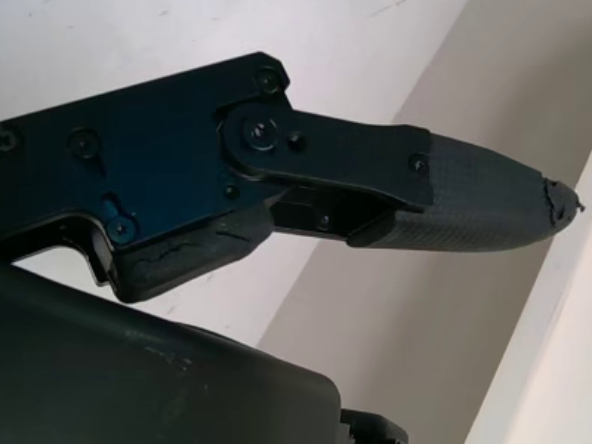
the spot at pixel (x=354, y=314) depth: 80.4 cm
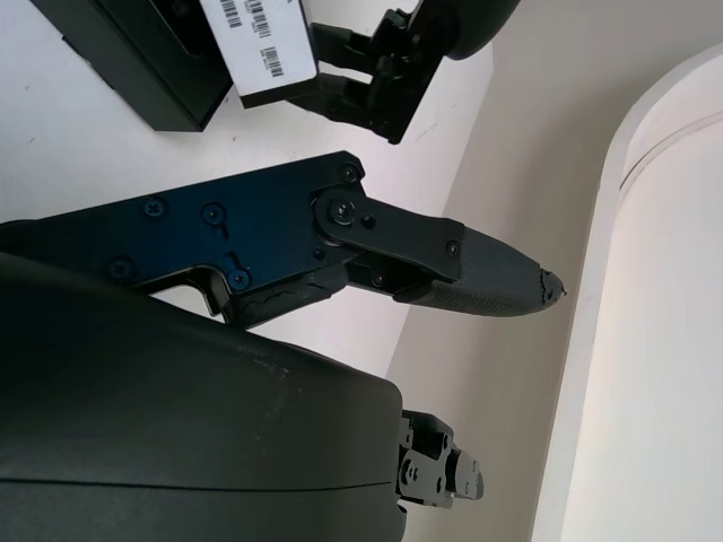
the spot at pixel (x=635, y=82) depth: 94.7 cm
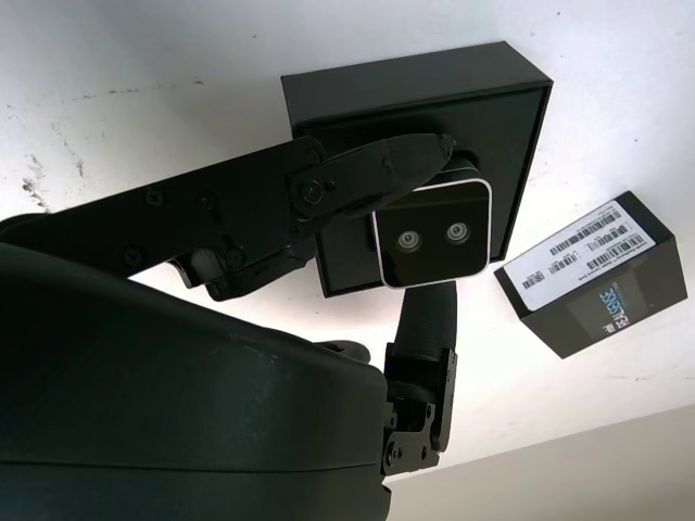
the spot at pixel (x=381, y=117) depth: 13.0 cm
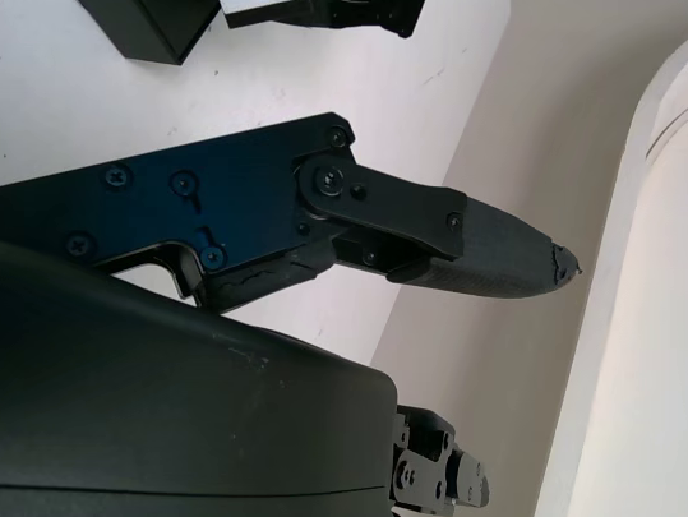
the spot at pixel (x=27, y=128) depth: 22.8 cm
